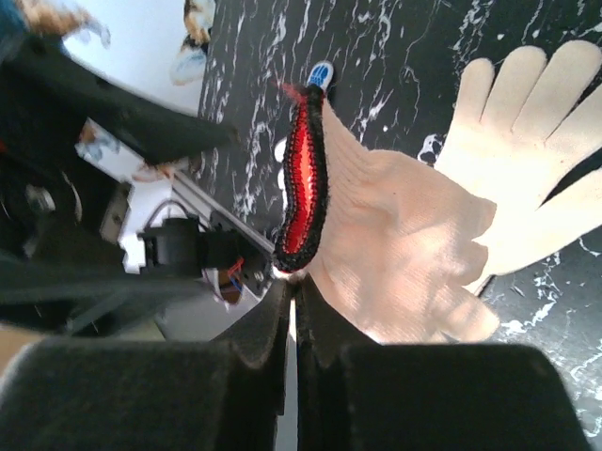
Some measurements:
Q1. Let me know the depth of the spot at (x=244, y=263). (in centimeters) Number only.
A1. 58.6

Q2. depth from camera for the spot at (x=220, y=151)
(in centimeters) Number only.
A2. 66.3

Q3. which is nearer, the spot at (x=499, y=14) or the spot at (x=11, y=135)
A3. spot at (x=11, y=135)

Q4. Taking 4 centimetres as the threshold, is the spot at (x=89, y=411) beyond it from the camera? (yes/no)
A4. no

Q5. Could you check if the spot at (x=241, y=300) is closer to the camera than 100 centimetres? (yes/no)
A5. yes

